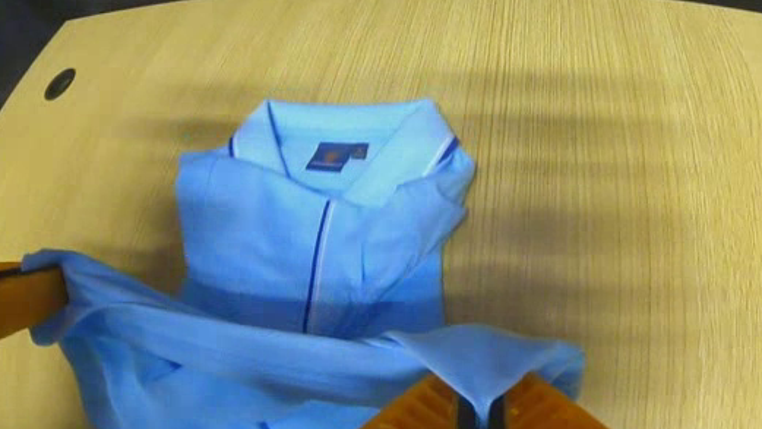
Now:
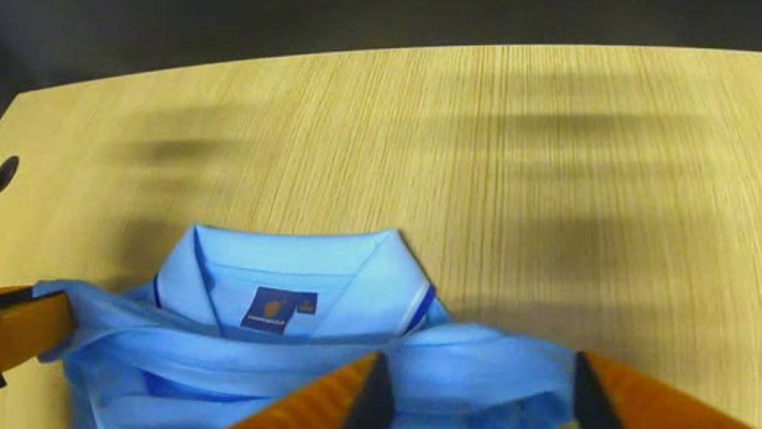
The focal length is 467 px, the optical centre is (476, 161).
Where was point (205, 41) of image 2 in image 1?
out of view
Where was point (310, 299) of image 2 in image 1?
[363, 148]
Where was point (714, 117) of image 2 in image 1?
[669, 45]
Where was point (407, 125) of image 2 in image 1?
[436, 37]
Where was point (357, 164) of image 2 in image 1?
[398, 61]
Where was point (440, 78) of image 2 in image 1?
[462, 7]
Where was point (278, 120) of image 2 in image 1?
[332, 32]
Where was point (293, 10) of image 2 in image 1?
out of view
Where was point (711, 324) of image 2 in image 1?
[658, 175]
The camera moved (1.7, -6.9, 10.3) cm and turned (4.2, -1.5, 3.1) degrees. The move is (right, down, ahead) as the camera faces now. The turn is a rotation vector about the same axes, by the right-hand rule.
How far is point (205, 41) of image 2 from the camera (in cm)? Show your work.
Match in image 1: out of view, so can't triangulate
Estimated depth ~ 36.1 cm
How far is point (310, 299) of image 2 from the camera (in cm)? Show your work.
Match in image 1: (363, 148)
Lens distortion: too large to triangulate
Estimated depth ~ 23.7 cm
